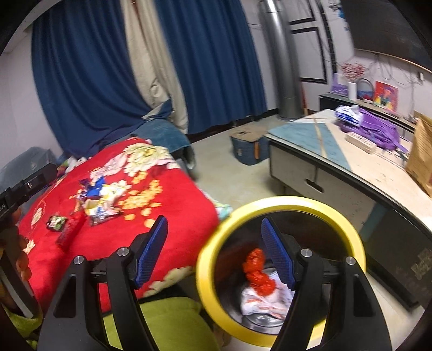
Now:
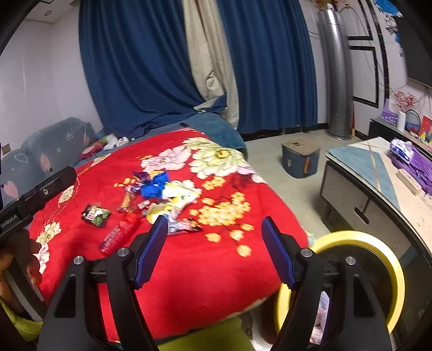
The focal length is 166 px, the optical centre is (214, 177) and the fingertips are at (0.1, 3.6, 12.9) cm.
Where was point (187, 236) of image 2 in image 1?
[113, 220]
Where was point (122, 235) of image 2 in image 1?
[71, 229]
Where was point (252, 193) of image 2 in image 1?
[165, 178]
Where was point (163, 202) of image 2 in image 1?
[97, 198]
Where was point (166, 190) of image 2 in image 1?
[102, 190]
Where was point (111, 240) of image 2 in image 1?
[63, 234]
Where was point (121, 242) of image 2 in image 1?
[72, 234]
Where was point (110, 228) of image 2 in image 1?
[66, 229]
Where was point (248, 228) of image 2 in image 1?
[156, 205]
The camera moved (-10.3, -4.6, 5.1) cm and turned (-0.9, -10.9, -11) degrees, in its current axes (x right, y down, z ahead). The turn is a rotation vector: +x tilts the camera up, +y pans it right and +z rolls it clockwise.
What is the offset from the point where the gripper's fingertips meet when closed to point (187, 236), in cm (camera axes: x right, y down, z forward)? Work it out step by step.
Match in image 1: (113, 220)
Lens distortion: too large to triangulate
Estimated depth ≈ 23.6 cm
Right of the camera ≈ -4.1 cm
Down from the camera ≈ 8.9 cm
From the fingertips = (right, down, depth) - fingertips = (-4.1, 8.9, 23.6) - (0.1, 3.6, 12.9) = (-4.2, 5.3, 10.7) cm
Would closing now pinch that exact spot? no
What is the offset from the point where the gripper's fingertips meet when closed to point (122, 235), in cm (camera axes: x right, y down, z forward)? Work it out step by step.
Match in image 1: (71, 229)
Lens distortion: large, but it has little effect on this depth
Without the rotation = (71, 229) rotated by (0.9, 10.9, 11) degrees = (113, 198)
Shift in y = 198 - 235 = -37 px
Pixels from centre = 198 - 177 = 21 px
Depth = (focal length * move down - pixels from centre * move ahead) / shift = (166 * (-4.6) - 21 * 5.1) / (-37) = (-763.6 - 107.1) / (-37) = -870.7 / (-37) = 23.5 cm
Right of the camera ≈ -15.4 cm
Down from the camera ≈ 9.7 cm
From the fingertips = (right, down, depth) - fingertips = (-15.4, 9.7, 23.5) - (0.1, 3.6, 12.9) = (-15.5, 6.1, 10.6) cm
Would closing now pinch that exact spot? no
